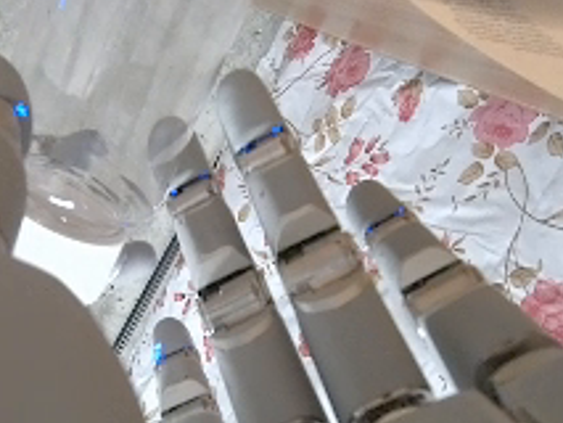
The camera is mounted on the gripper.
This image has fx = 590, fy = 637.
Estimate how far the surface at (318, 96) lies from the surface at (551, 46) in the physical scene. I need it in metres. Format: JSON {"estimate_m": 0.585}
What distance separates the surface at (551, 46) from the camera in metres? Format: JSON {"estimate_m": 0.211}
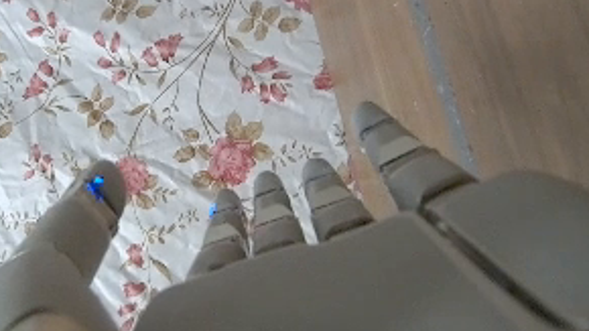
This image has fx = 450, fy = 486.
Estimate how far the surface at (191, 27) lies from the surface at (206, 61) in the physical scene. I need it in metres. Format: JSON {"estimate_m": 0.045}
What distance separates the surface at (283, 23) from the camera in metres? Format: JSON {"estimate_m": 0.545}
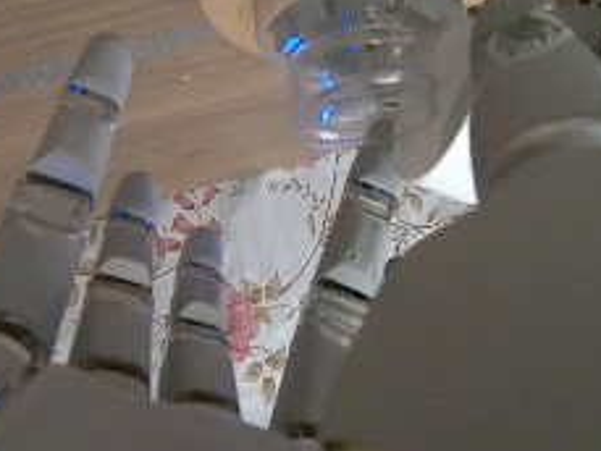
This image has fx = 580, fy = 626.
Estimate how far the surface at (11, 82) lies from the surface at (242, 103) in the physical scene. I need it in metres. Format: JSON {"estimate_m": 0.186}
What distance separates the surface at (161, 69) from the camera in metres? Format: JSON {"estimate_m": 0.418}
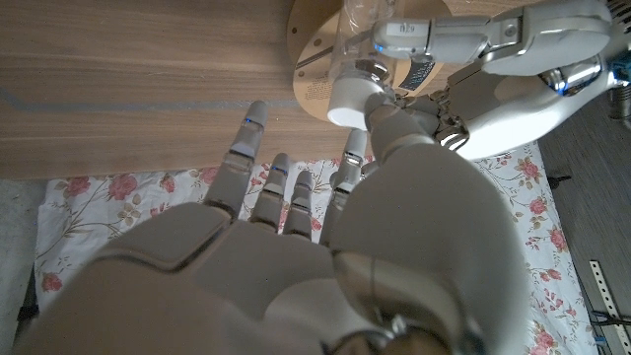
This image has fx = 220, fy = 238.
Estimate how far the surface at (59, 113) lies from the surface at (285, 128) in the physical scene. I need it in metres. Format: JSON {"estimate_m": 0.352}
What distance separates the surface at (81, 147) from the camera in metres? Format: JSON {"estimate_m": 0.414}
